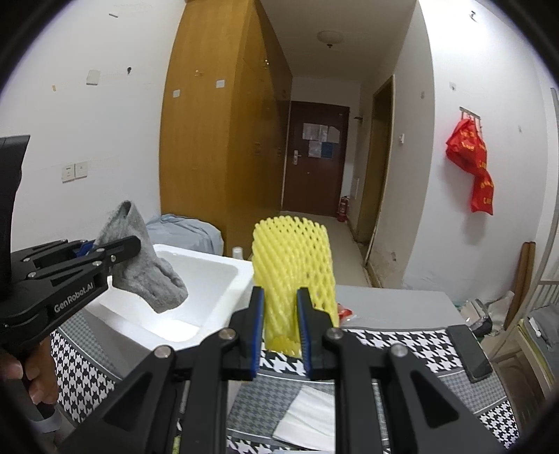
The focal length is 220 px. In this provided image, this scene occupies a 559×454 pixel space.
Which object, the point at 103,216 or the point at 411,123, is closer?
the point at 103,216

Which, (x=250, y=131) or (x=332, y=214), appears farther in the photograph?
(x=332, y=214)

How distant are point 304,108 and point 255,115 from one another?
2070 millimetres

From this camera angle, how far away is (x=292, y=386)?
0.854 feet

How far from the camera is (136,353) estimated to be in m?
0.140

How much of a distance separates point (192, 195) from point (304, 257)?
145.2 cm

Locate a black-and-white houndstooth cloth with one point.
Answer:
[402, 341]

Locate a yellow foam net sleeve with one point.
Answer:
(293, 265)

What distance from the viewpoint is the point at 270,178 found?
2.682 m

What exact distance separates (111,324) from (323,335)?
18.6 centimetres

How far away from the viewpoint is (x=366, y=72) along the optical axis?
2.297 meters

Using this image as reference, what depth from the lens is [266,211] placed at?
2.677 meters

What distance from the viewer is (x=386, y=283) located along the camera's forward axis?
1.541 m

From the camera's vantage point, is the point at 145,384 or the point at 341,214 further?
the point at 341,214

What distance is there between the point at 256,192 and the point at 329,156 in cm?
195.4

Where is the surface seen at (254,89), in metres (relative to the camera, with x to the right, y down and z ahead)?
(-0.212, -1.227, 1.461)

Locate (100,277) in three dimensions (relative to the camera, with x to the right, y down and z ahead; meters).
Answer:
(-0.112, 0.025, 0.097)

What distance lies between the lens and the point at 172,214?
4.939 ft

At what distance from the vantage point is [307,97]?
313.8cm

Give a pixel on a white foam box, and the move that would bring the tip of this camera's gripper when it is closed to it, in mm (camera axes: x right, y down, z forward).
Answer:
[217,279], offset (-87, 21, 152)
